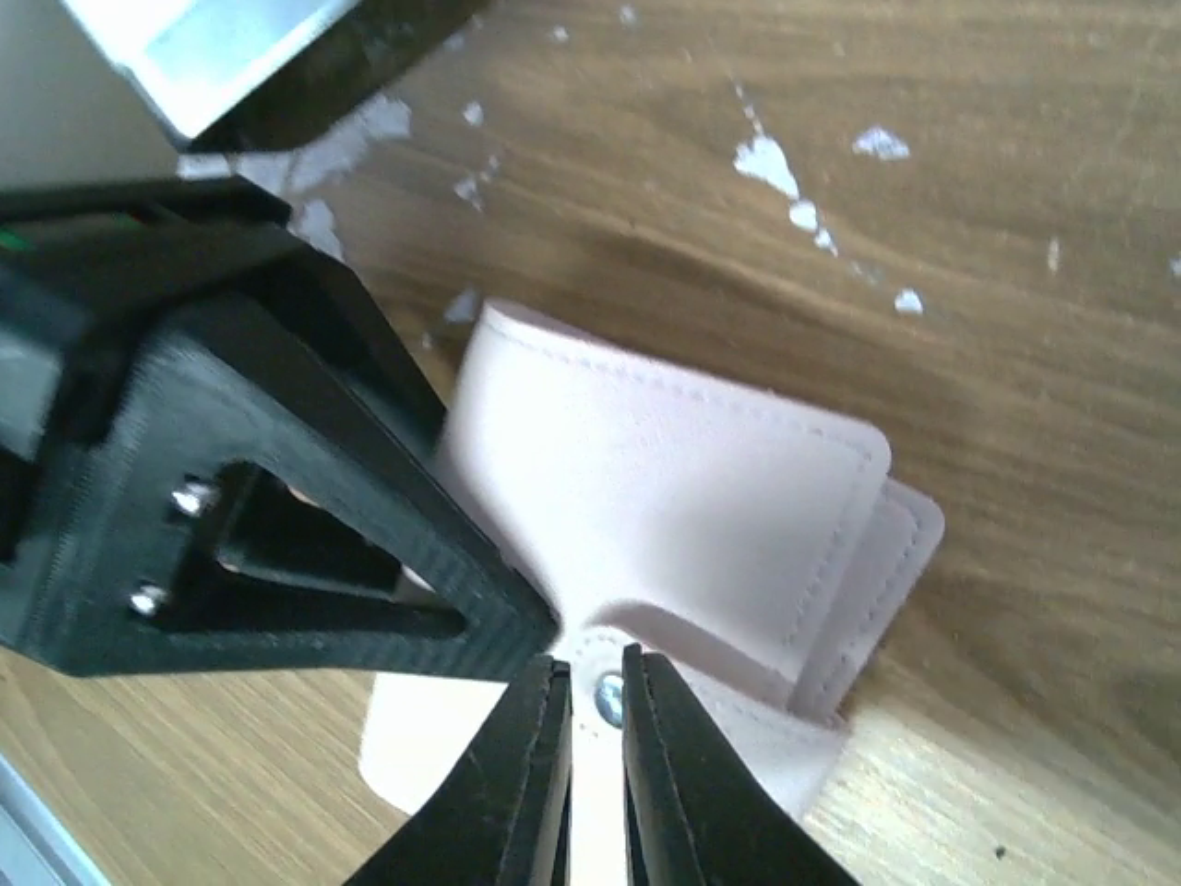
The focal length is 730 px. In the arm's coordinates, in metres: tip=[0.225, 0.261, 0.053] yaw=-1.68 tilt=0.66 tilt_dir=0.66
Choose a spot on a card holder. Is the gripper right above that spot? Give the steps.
Card holder: at (694, 515)
Spot straight below the gripper: (671, 645)
Offset right in the image ~ 0.005 m
Offset up in the image ~ 0.022 m
Image right, in the arm's axes = (cos(yaw), sin(yaw)) = (cos(-1.68), sin(-1.68)) = (-0.109, -0.994)
Image up, in the arm's axes = (-sin(yaw), cos(yaw)) = (0.994, -0.109)
Move = offset right * image right + offset up * image up = 0.005 * (-0.109, -0.994) + 0.022 * (0.994, -0.109) = (0.021, -0.007) m
New position = tip + move = (0.225, 0.261) + (0.021, -0.007) = (0.246, 0.254) m
Length of the move = sqrt(0.021**2 + (-0.007)**2) = 0.022 m
Lined up (within 0.02 m)? 0.022 >= 0.02, so no
